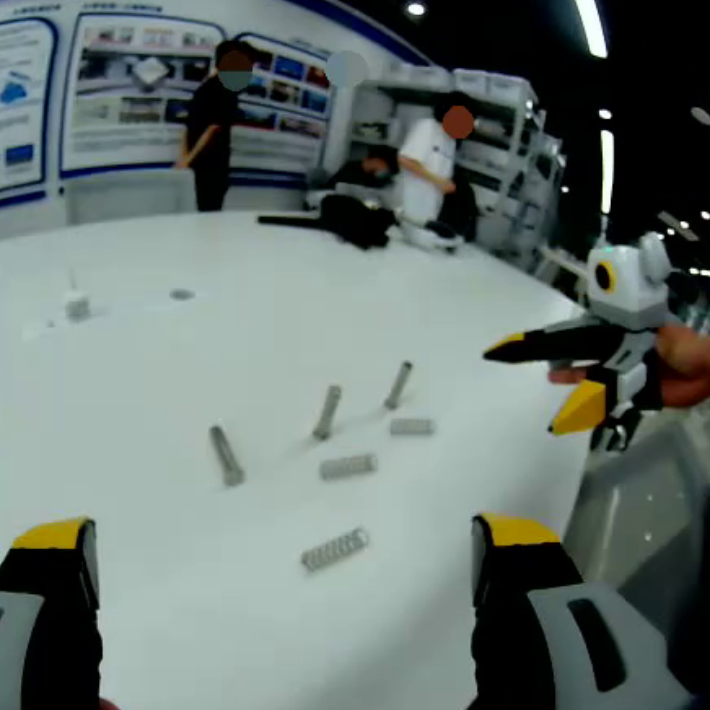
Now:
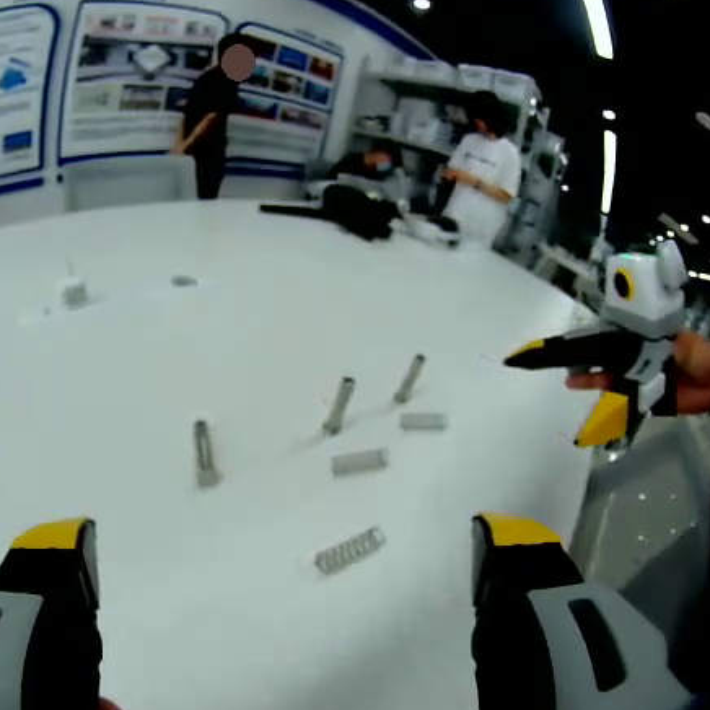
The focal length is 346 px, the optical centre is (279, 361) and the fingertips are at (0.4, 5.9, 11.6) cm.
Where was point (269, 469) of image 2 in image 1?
[261, 474]
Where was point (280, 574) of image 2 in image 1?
[276, 574]
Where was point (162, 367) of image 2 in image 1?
[161, 377]
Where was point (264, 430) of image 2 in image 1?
[257, 437]
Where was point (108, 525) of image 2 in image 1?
[110, 527]
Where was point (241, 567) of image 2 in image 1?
[234, 565]
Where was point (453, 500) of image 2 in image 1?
[441, 502]
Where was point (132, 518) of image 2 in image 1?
[135, 520]
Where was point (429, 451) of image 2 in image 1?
[418, 455]
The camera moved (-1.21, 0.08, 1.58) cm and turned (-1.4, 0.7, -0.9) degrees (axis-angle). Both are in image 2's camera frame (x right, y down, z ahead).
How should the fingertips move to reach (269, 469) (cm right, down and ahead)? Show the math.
Match in image 1: (261, 474)
Lens distortion: small
Corrected for the turn = (261, 474) rotated by (1.4, -0.7, 0.9) degrees = (255, 464)
Disparity in x = 255 - 269 = -14 px
Pixels from centre = 255 - 279 = -24 px
Depth = (focal length * move right - pixels from centre * move ahead) / disparity = (346 * (-1.21) - (-24) * 1.58) / (-14) = (-418.66 - (-37.92)) / (-14) = -380.74 / (-14) = 27.2 cm
Right of the camera ≈ -0.8 cm
Down from the camera ≈ 8.8 cm
From the fingertips = (right, down, depth) - fingertips = (-0.8, 8.8, 27.2) - (0.4, 5.9, 11.6) = (-1.2, 2.9, 15.6) cm
If I closed now, would that point be between the fingertips? no
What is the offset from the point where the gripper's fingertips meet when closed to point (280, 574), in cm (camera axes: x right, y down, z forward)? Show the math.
Match in image 1: (276, 574)
Lens distortion: too large to triangulate
Depth by eye ≈ 19.7 cm
Right of the camera ≈ 0.1 cm
Down from the camera ≈ 14.0 cm
From the fingertips = (right, down, depth) - fingertips = (0.1, 14.0, 19.7) - (0.4, 5.9, 11.6) = (-0.3, 8.1, 8.1) cm
If I closed now, would that point be between the fingertips? no
